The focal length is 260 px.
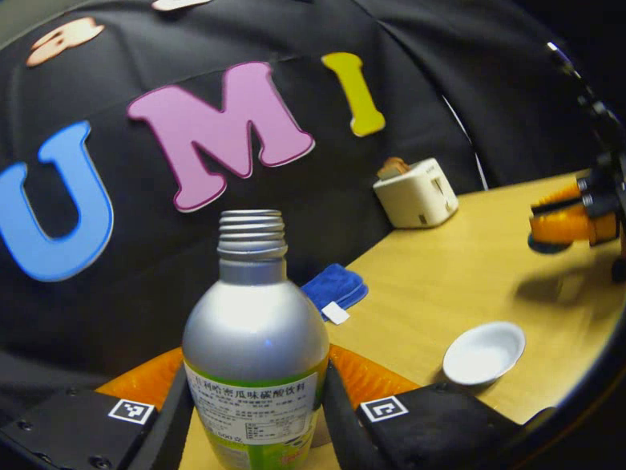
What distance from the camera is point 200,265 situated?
0.46m

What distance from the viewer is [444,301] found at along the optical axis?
1.114ft

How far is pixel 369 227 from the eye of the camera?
2.202ft

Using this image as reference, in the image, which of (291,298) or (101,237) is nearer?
(291,298)

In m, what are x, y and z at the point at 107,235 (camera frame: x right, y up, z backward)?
(-0.367, -0.004, -0.353)

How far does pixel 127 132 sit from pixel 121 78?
0.560 feet

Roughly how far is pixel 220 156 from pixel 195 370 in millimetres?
464

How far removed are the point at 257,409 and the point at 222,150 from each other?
0.49 m

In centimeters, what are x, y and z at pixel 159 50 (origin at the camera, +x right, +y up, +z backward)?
(-32.3, 49.8, -36.6)

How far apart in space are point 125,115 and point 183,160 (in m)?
0.17

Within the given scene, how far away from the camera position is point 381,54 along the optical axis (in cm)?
57.0

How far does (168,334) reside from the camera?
0.44 meters

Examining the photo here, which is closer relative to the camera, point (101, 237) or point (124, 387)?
point (124, 387)

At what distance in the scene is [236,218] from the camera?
0.10 metres

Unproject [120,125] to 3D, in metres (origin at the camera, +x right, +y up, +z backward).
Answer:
(-0.366, 0.250, -0.355)

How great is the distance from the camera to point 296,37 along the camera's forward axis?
1.610 ft

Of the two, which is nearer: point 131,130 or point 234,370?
point 234,370

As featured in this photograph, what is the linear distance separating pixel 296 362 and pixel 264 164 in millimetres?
483

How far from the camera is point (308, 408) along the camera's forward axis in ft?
0.30

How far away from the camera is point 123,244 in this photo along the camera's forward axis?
37.9 cm

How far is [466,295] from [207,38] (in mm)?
801
